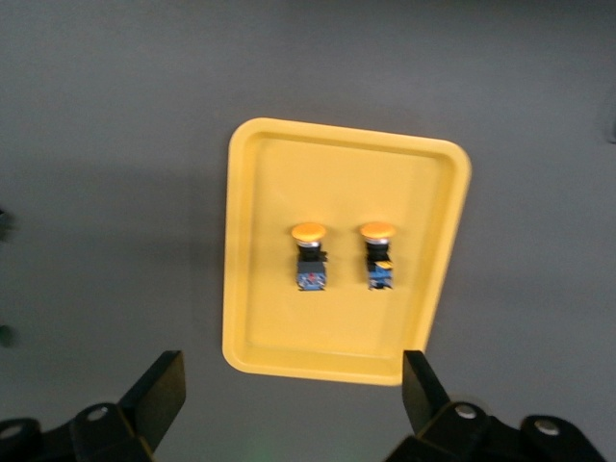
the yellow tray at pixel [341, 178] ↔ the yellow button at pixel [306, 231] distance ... 7.5cm
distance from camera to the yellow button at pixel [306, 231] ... 44.2cm
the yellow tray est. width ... 26.4cm
